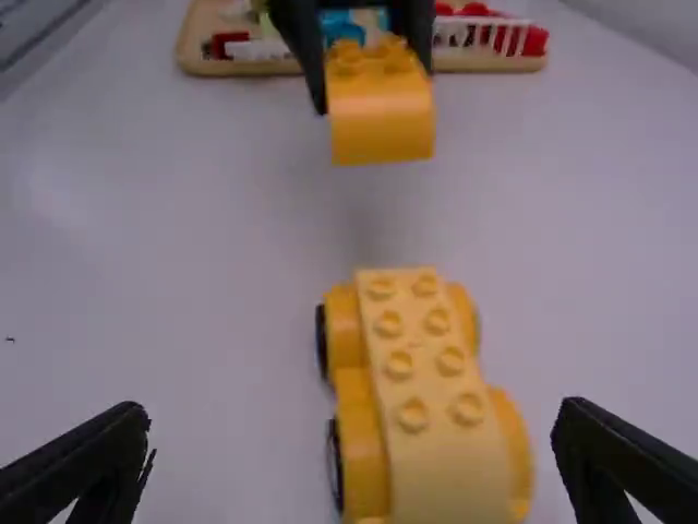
Question: Is a paler studded block in the frame?
Answer: Yes.

Question: Which is farther away in this picture, point (496, 487) or point (87, 374)? Reply in plain English.
Answer: Point (87, 374), it's more distant.

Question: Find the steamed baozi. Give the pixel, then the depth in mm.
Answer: I can't answer that: there isn't a steamed baozi in the photo.

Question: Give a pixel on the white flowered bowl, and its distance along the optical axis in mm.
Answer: I can't see the white flowered bowl here.

